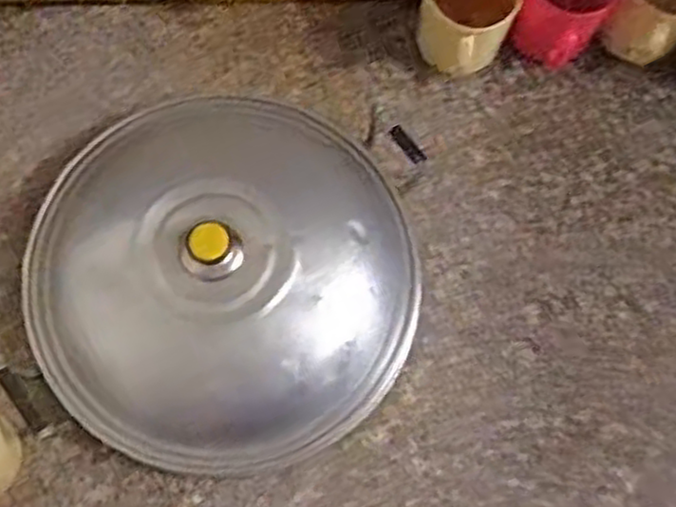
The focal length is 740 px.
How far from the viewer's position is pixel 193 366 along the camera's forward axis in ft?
2.19

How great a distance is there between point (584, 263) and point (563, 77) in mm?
207

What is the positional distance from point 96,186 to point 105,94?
16.9 centimetres

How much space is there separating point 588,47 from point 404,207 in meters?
0.28

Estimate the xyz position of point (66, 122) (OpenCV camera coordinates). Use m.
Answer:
(-0.305, -0.148, 0.813)

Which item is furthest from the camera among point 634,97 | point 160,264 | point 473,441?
point 634,97

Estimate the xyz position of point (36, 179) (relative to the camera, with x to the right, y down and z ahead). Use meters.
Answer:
(-0.331, -0.081, 0.791)

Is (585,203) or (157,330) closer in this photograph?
(157,330)

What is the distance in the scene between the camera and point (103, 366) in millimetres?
673

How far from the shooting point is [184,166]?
2.296 ft

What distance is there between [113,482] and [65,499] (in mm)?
48

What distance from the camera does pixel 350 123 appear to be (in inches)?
31.64

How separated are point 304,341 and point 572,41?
1.379 ft

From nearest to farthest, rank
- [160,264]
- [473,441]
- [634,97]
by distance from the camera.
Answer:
[160,264] < [473,441] < [634,97]

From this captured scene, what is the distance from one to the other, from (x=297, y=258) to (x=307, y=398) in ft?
0.42

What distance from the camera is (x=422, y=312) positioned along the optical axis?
76.3 centimetres

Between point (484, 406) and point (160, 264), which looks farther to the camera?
point (484, 406)

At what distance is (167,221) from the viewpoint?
2.189 ft

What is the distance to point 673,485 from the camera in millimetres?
730

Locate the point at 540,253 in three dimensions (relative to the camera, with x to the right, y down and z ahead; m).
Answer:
(0.209, 0.000, 0.782)

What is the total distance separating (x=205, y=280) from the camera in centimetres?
66.1

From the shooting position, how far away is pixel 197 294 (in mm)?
661
